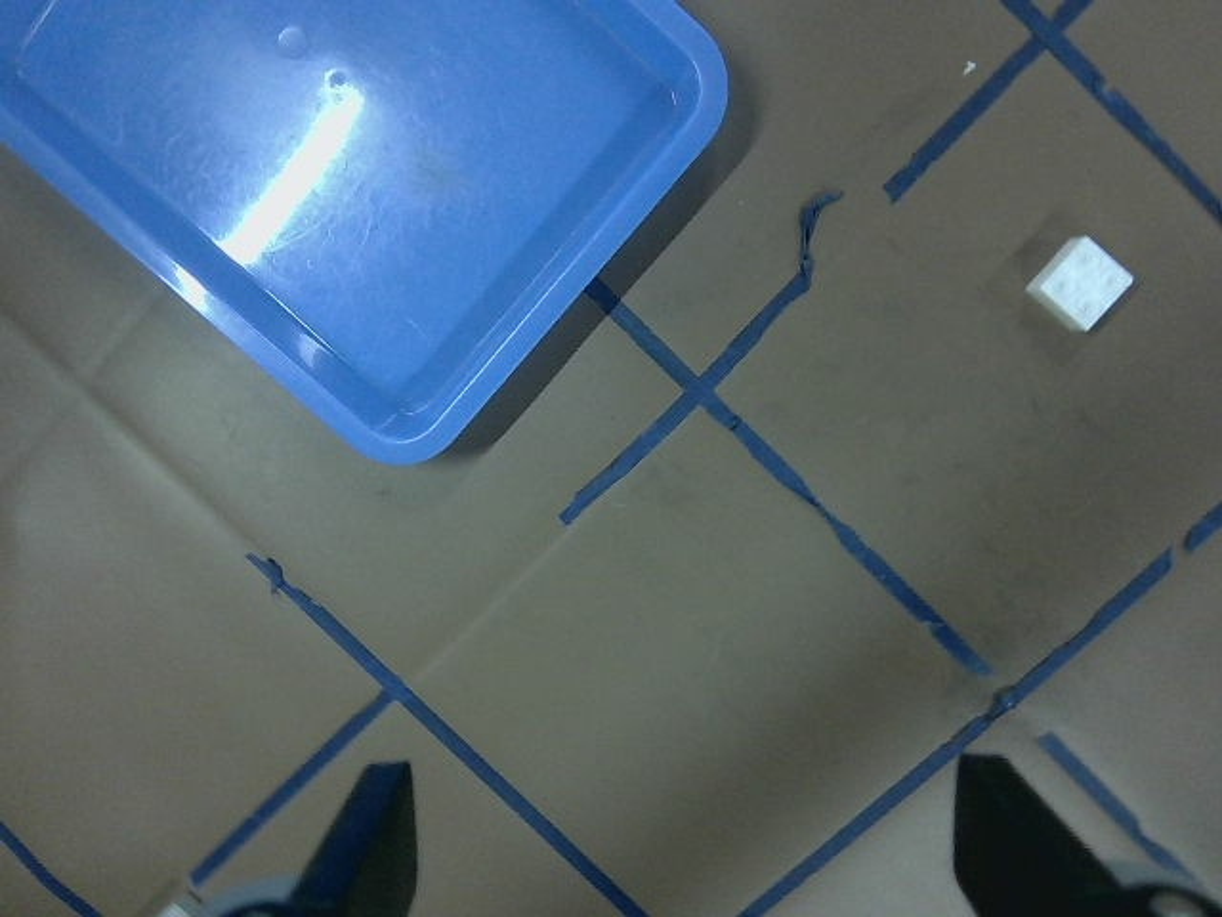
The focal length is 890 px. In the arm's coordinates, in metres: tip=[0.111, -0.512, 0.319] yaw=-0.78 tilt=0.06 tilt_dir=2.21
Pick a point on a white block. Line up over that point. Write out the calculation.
White block: pixel (1083, 281)
Spot straight below the gripper: (674, 505)
Offset right in the image ≈ 0.197 m
Offset up in the image ≈ 0.109 m
Image right, in the arm's axes = (cos(yaw), sin(yaw)) = (cos(-0.78), sin(-0.78)) = (0.711, -0.703)
Image up, in the arm's axes = (-sin(yaw), cos(yaw)) = (0.703, 0.711)
Move = offset right × image right + offset up × image up = 0.197 × (0.711, -0.703) + 0.109 × (0.703, 0.711) = (0.217, -0.061) m
Target = tip + move = (0.111, -0.512) + (0.217, -0.061) = (0.328, -0.573) m
Distance to move = √(0.217² + (-0.061)²) = 0.225 m
Already lined up (within 0.02 m)? 0.225 ≥ 0.02, so no
